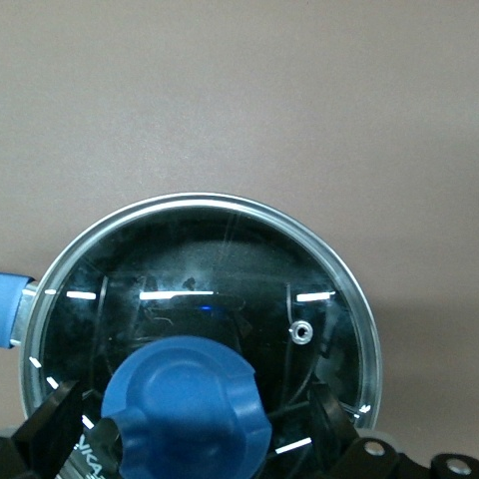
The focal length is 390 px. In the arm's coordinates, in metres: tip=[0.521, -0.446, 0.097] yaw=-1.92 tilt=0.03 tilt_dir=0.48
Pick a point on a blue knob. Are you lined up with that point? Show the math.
Blue knob: pixel (189, 400)
Going straight down, the gripper lands at: (197, 390)
Error right in the image ≈ 0.000 m
Error up in the image ≈ 0.011 m, after correcting for the viewing angle (in raw pixels, the point is below the landing spot)
Image right, in the arm's axes = (cos(yaw), sin(yaw)) = (cos(-1.92), sin(-1.92)) = (-0.342, -0.940)
Image up, in the arm's axes = (-sin(yaw), cos(yaw)) = (0.940, -0.342)
Move = error right × image right + error up × image up = 0.000 × (-0.342, -0.940) + 0.011 × (0.940, -0.342) = (0.010, -0.004) m
Target = tip + move = (0.521, -0.446) + (0.010, -0.004) = (0.531, -0.450) m
Length of the move = √(0.010² + (-0.004)²) = 0.011 m
Lined up (within 0.02 m)? 0.011 < 0.02, so yes
